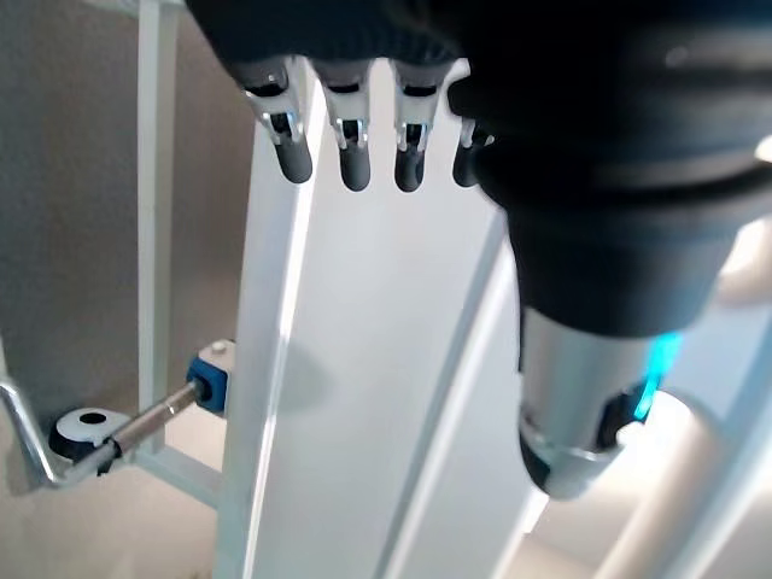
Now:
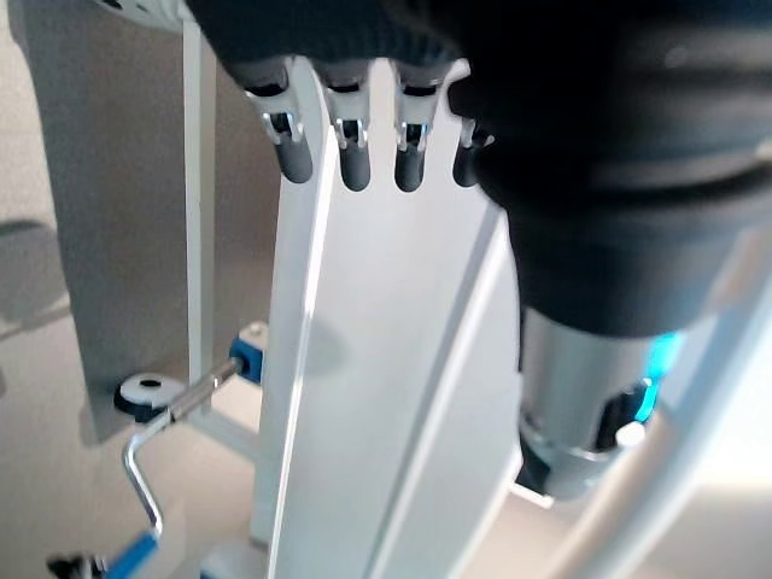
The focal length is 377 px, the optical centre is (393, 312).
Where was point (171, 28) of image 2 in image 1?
[126, 9]
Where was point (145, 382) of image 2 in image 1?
[86, 417]
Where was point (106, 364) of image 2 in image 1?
[41, 399]
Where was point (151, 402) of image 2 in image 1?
[93, 439]
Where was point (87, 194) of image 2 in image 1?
[21, 198]
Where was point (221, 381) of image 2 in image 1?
[177, 410]
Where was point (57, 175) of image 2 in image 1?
out of view
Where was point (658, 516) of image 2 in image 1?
[708, 546]
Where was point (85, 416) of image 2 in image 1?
[13, 459]
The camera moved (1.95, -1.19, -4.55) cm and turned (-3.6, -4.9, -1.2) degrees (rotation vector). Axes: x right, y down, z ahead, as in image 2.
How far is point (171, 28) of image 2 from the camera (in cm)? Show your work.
In image 1: (126, 9)
Lens distortion: small
Without the rotation = (126, 9) rotated by (3.6, 4.9, 1.2) degrees = (166, -19)
Shift in y = -19 - 28 = -47 px
Pixels from centre = -19 - 312 = -331 px
Depth = (focal length * move down - pixels from centre * move ahead) / shift = (377 * (-1.19) - (-331) * (-4.55)) / (-47) = (-448.63 - 1506.05) / (-47) = -1954.68 / (-47) = 41.6 cm
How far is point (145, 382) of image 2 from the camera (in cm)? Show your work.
In image 1: (86, 417)
Lens distortion: small
Without the rotation = (86, 417) rotated by (3.6, 4.9, 1.2) degrees = (138, 381)
Shift in x = 138 - 145 = -7 px, too small to triangulate
Depth by eye: about 66.8 cm
